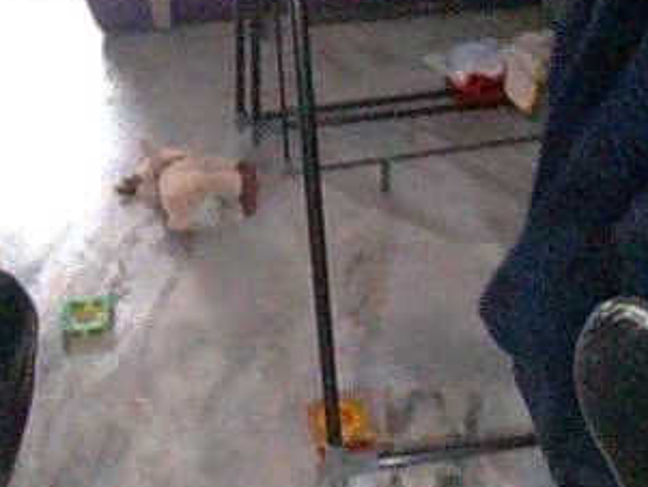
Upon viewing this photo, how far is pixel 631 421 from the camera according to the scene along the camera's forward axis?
9.5 centimetres

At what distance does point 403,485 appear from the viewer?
3.180ft

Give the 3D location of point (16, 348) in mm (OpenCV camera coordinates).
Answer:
(-32, 11, 89)

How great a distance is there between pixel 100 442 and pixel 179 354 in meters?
0.161

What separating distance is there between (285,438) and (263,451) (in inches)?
1.19

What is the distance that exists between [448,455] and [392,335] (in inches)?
8.12

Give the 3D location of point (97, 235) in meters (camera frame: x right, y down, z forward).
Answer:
(-0.341, -0.011, 1.305)

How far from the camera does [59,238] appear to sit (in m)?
1.302

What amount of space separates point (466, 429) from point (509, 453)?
0.056m

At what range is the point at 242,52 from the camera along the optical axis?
137.4 cm

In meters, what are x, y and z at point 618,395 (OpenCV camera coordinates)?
(0.032, 0.016, 0.097)

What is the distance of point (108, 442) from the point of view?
1.006 m

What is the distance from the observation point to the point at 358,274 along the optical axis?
124.4 cm

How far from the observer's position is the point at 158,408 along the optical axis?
1.046 m

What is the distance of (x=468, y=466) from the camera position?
0.990 metres

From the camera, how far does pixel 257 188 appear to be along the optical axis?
137.9 cm
